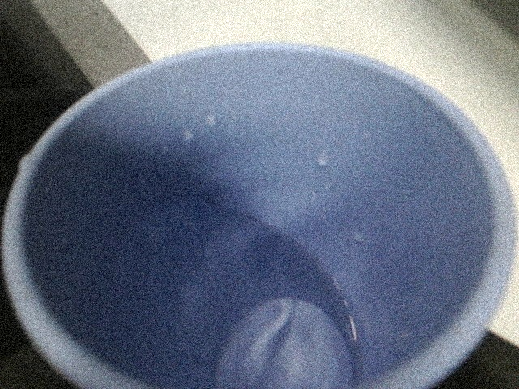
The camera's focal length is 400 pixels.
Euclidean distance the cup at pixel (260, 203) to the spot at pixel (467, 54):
26.8 cm.
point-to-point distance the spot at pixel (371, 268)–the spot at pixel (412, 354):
3.7 cm.
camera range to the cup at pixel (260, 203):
12.8 cm.
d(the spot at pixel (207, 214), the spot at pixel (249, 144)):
2.7 cm.
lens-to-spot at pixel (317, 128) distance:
11.4 cm.
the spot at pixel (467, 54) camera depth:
31.3 cm.
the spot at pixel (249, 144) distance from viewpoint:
12.4 cm.
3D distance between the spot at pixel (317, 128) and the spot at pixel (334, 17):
29.2 cm.
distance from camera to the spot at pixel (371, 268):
10.8 cm.
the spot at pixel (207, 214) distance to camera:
12.8 cm.
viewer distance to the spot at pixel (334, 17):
36.7 cm.
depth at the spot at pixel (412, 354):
7.2 cm.
